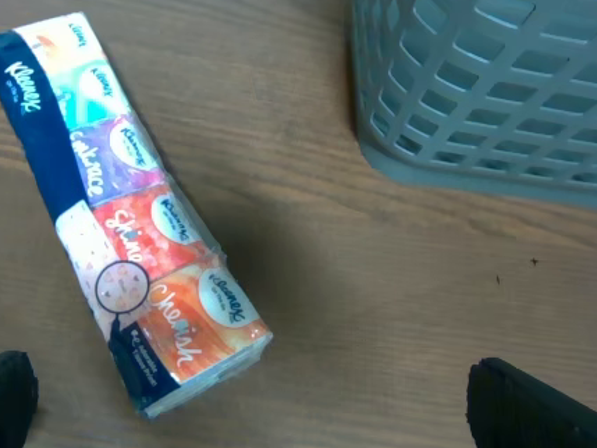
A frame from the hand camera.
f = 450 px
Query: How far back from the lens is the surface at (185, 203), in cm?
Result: 25.9 cm.
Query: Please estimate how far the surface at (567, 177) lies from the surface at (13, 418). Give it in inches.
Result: 14.1 in.
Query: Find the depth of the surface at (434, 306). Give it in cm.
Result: 32.2 cm.
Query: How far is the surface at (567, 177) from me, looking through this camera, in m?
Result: 0.335 m.
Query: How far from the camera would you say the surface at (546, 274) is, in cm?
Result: 35.7 cm.
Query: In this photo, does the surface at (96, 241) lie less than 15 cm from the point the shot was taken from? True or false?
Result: False.
